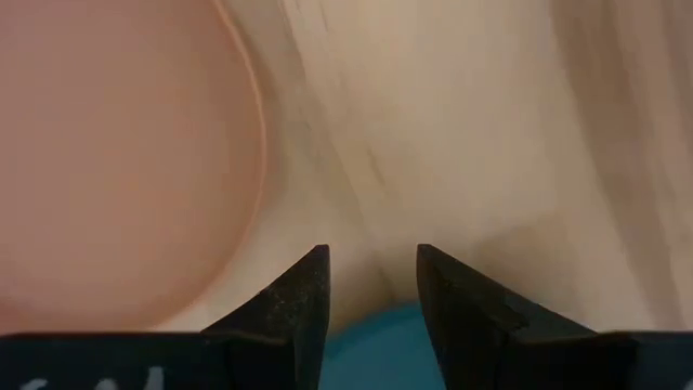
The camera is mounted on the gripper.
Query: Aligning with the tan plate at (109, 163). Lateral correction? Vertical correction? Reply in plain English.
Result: For the TCP to aim directly at the tan plate at (109, 163), the required in-plane correction is 12 centimetres left and 1 centimetre up.
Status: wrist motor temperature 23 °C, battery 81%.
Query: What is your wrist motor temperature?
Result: My wrist motor temperature is 23 °C.
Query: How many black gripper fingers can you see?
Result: You can see two black gripper fingers.
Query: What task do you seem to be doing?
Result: You seem to be moving your gripper over a table with dishes on it, perhaps to pick up or place something, though the exact goal isn't clear.
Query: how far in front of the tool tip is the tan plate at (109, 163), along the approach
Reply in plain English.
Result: For the fingertips to be even with the tan plate at (109, 163), the arm must advance 6 centimetres.
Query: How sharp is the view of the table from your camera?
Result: Soft and blurry
